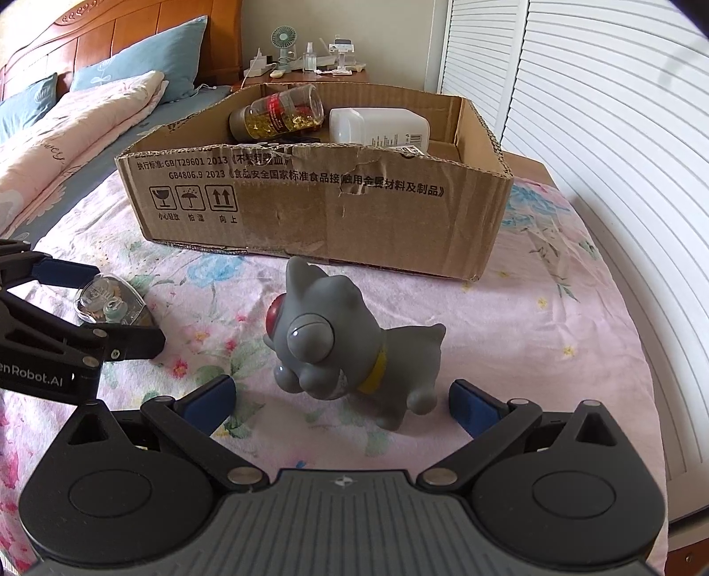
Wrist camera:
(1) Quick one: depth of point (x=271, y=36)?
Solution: Measured from the camera, point (x=271, y=36) is 1013 millimetres away.
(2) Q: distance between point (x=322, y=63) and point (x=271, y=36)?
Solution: Point (x=322, y=63) and point (x=271, y=36) sit about 273 millimetres from each other.
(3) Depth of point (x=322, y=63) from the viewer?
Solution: The distance between the lens and point (x=322, y=63) is 1045 millimetres.
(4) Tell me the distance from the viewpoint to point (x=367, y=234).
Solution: Point (x=367, y=234) lies at roughly 184 millimetres from the camera.
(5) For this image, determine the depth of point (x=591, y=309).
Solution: Point (x=591, y=309) sits 184 millimetres from the camera.
